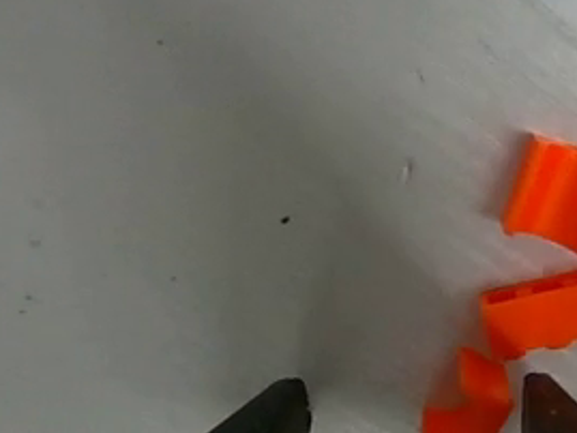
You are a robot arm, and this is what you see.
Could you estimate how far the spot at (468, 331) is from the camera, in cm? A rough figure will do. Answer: 15 cm.
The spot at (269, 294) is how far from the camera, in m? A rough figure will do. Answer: 0.15 m.
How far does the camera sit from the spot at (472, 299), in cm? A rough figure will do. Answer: 14 cm.
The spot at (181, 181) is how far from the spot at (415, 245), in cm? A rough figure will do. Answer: 4 cm.
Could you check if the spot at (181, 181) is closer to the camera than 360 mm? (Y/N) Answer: Y.
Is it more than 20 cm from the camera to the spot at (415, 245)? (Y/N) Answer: N.
